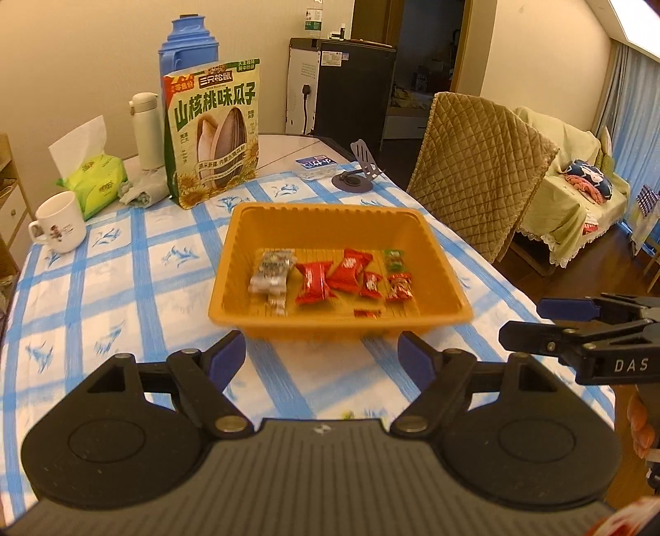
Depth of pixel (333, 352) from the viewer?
12.9in
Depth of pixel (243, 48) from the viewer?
36.9in
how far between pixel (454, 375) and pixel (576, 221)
74.6in
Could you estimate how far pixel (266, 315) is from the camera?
14.0in
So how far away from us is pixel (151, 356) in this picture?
11.6in
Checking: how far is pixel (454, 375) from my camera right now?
3.1in
